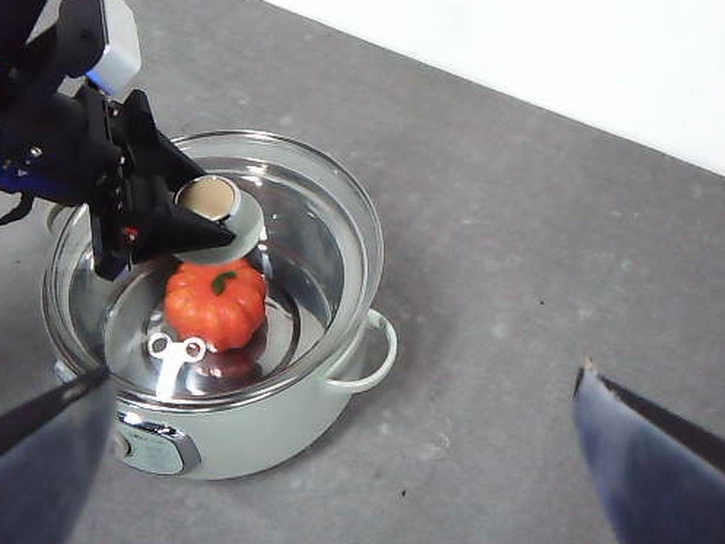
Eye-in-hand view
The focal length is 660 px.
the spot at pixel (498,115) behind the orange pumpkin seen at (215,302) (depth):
12.5 inches.
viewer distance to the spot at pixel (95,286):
20.8 inches.
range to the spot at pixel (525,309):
25.3 inches.
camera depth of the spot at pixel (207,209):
17.4 inches.
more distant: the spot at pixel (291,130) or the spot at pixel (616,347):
The spot at pixel (291,130).
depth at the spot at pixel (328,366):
17.8 inches.
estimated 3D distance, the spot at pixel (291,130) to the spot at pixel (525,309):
13.6 inches.
